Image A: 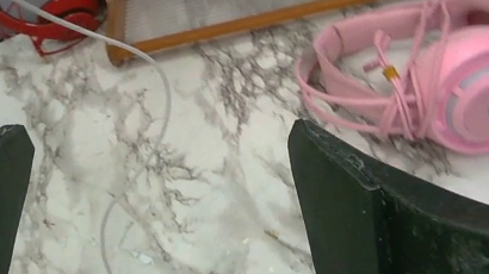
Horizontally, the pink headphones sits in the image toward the right.
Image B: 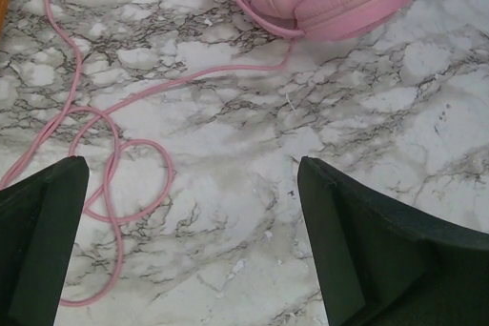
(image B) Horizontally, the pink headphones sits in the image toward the right.
